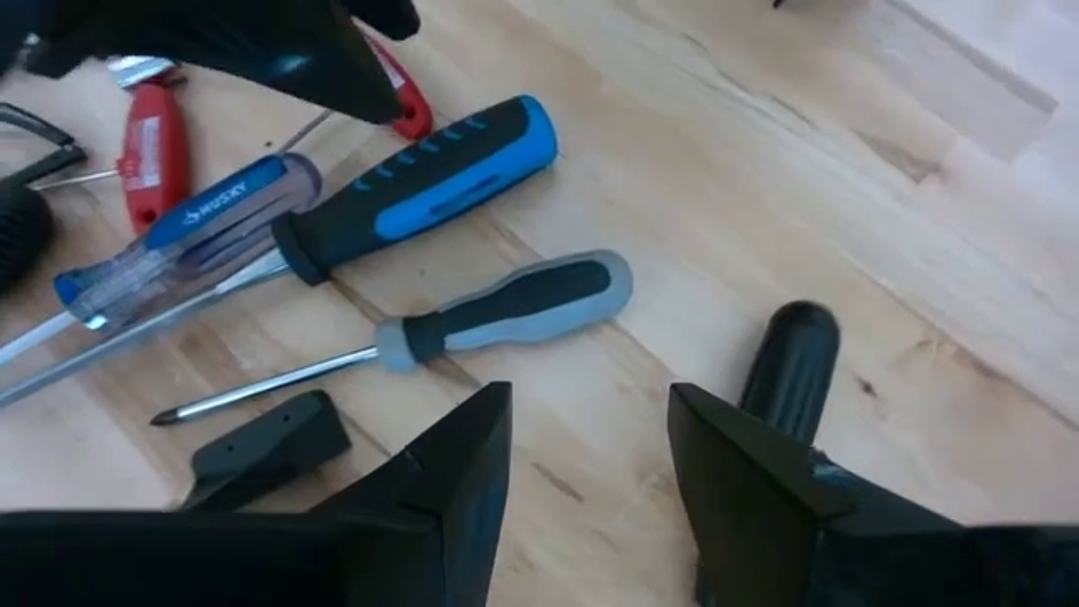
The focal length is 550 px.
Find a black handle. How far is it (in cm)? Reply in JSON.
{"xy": [789, 363], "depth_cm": 19.5}
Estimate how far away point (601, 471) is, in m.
0.214
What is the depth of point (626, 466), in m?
0.215
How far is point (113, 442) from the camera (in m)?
0.220
